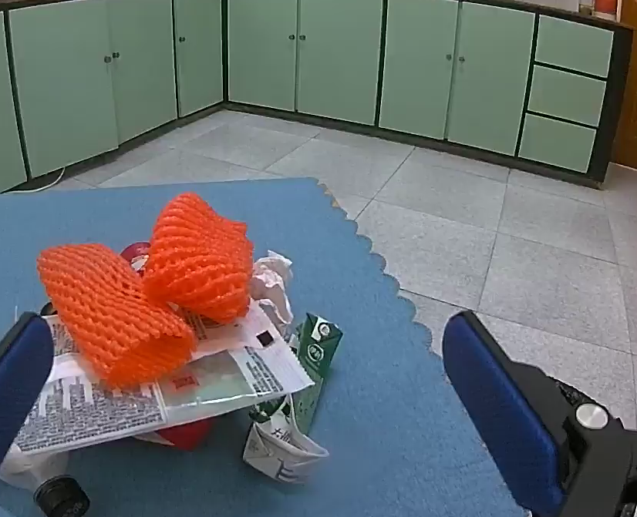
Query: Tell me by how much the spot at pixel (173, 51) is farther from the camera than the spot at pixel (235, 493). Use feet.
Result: 6.0
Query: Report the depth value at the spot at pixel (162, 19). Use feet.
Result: 6.4
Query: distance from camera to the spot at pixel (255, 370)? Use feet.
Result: 0.8
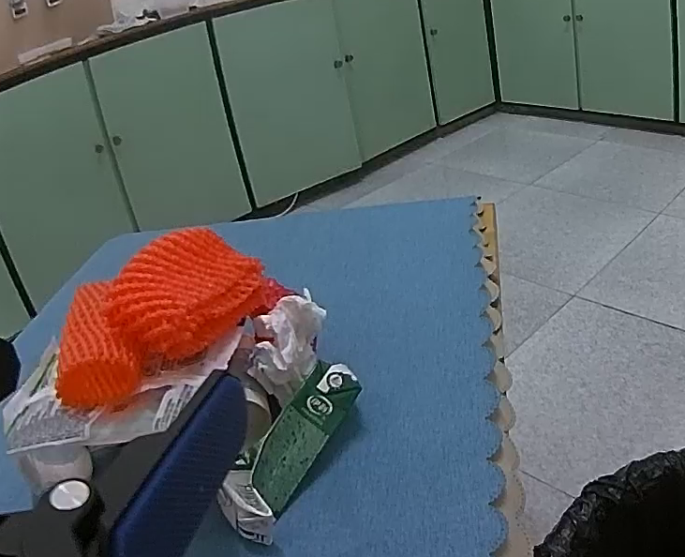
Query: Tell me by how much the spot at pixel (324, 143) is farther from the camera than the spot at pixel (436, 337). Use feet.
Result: 5.5
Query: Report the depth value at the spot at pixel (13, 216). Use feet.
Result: 5.1
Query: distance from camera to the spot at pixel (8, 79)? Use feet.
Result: 4.6
